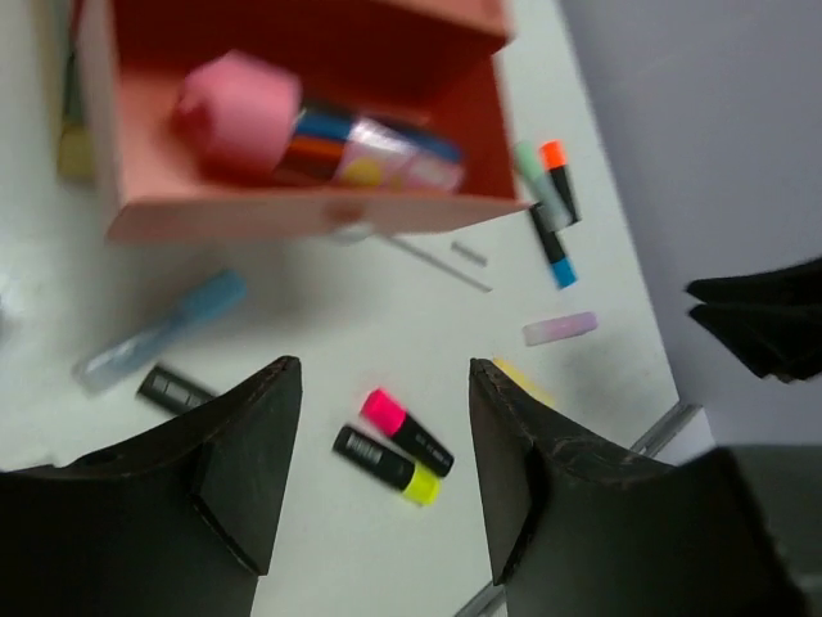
the pink highlighter seen at column 409, row 431 side-to-side offset from the gripper axis: Right 0.011 metres.
the pink block seen at column 238, row 109 side-to-side offset from the gripper axis: Left 0.058 metres.
the yellow-capped highlighter seen at column 379, row 463 side-to-side offset from the gripper axis: Left 0.013 metres.
fingertip approach offset of the pink block seen at column 238, row 109: 0.101 metres.
the yellow-capped highlighter seen at column 379, row 463 approach-axis distance ahead of gripper: 0.084 metres.
